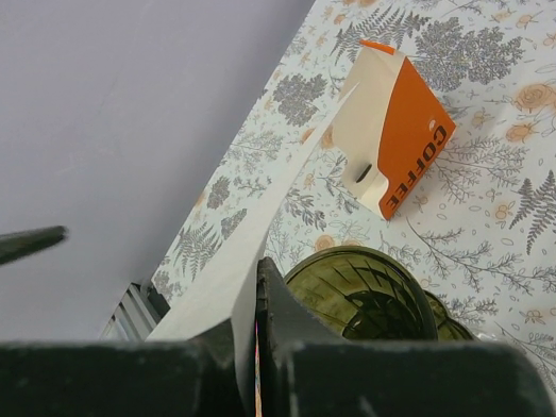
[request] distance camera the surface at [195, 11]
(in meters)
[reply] 0.689 meters
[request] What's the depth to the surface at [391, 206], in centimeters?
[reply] 44.7 centimeters
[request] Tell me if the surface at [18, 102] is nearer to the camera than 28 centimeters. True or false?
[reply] false
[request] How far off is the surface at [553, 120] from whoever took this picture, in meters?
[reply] 0.389 meters
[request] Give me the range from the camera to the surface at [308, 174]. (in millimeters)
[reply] 578 millimeters
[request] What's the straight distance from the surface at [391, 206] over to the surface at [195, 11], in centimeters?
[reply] 48.0 centimeters
